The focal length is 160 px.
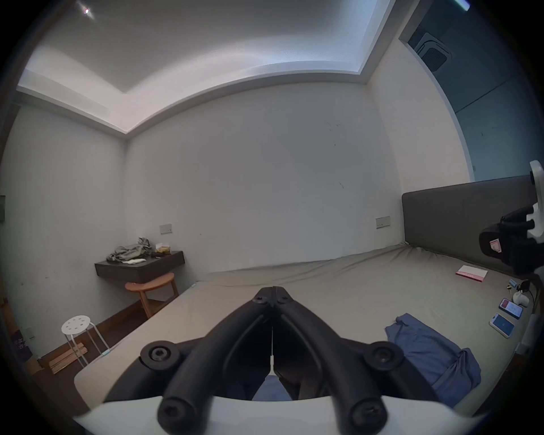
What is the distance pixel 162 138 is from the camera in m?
1.471

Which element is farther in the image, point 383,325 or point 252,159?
point 252,159

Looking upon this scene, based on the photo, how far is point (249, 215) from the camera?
141.8 cm

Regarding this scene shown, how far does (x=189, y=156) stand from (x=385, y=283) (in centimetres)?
196.0

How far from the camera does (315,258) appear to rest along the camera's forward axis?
1.379 m

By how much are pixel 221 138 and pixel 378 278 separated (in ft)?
5.723

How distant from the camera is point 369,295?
0.671m

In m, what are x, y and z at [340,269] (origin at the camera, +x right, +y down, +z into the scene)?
(0.515, 0.383, 1.100)

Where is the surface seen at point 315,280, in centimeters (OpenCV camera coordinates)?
(28.9, 41.9, 100.1)

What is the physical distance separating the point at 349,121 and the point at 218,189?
146.8 cm

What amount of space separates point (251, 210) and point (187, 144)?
3.328 ft

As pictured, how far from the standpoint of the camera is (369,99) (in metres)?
1.276

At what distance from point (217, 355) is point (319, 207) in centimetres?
139.8

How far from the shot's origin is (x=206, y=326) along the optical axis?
61.6cm

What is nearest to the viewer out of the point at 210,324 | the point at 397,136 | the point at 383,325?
the point at 383,325

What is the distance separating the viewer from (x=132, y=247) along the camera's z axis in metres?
1.238

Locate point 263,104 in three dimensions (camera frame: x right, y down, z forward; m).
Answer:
(-0.088, -1.151, 1.377)

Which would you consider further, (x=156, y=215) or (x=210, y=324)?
(x=156, y=215)

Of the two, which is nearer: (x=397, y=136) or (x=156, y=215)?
(x=397, y=136)

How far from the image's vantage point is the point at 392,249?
3.916 ft

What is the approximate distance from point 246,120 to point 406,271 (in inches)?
72.41

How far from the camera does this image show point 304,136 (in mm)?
1357

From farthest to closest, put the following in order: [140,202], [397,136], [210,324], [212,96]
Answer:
[140,202]
[212,96]
[397,136]
[210,324]
